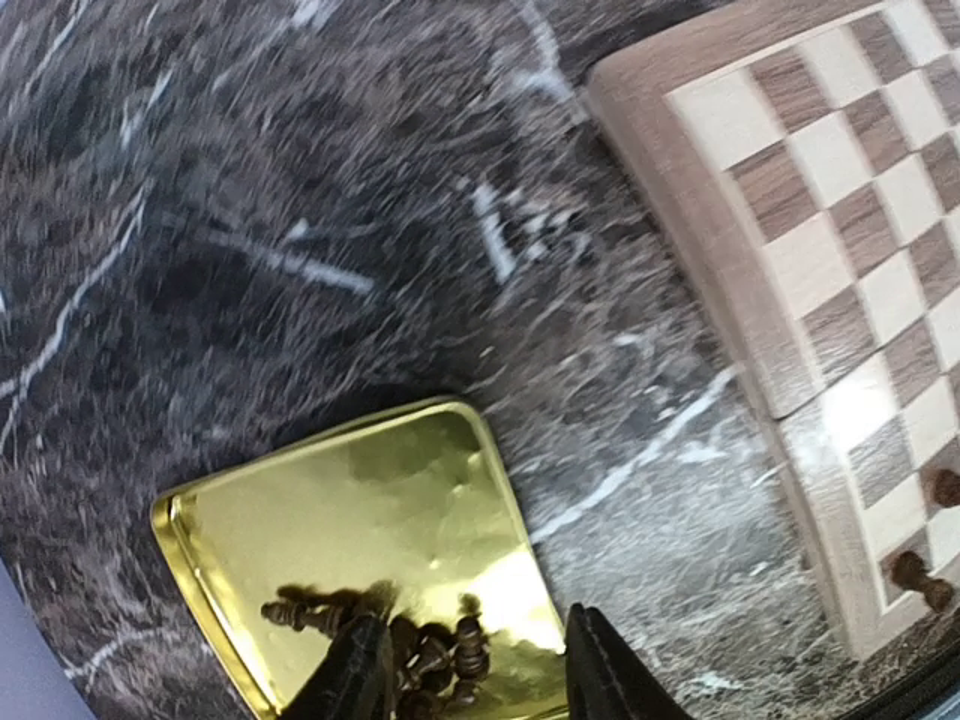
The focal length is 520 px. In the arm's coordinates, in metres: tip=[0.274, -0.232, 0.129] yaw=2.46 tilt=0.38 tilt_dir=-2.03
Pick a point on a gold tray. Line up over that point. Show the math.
Gold tray: at (398, 495)
Going straight down, the gripper lands at: (501, 484)
Offset right in the picture: about -0.043 m
Offset up in the picture: about -0.006 m
Picture right, in the arm's axes = (cos(yaw), sin(yaw)) = (cos(2.46), sin(2.46)) = (-0.777, 0.630)
Picture up, in the arm's axes = (-sin(yaw), cos(yaw)) = (-0.630, -0.777)
Move = offset right * picture right + offset up * picture up = -0.043 * (-0.777, 0.630) + (-0.006) * (-0.630, -0.777) = (0.037, -0.022) m
Goal = tip + move = (0.274, -0.232) + (0.037, -0.022) = (0.311, -0.254) m
Distance to move = sqrt(0.037^2 + (-0.022)^2) = 0.043 m
Lined up already (within 0.02 m)? 0.043 >= 0.02, so no
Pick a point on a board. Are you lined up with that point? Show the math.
Board: at (785, 134)
Going straight down, the gripper lands at: (501, 484)
Offset right in the picture: about 0.108 m
Offset up in the picture: about 0.132 m
Picture right, in the arm's axes = (cos(yaw), sin(yaw)) = (cos(2.46), sin(2.46)) = (-0.777, 0.630)
Picture up, in the arm's axes = (-sin(yaw), cos(yaw)) = (-0.630, -0.777)
Move = offset right * picture right + offset up * picture up = 0.108 * (-0.777, 0.630) + 0.132 * (-0.630, -0.777) = (-0.167, -0.035) m
Goal = tip + move = (0.274, -0.232) + (-0.167, -0.035) = (0.107, -0.267) m
Distance to move = sqrt((-0.167)^2 + (-0.035)^2) = 0.171 m
Lined up (within 0.02 m)? 0.171 >= 0.02, so no
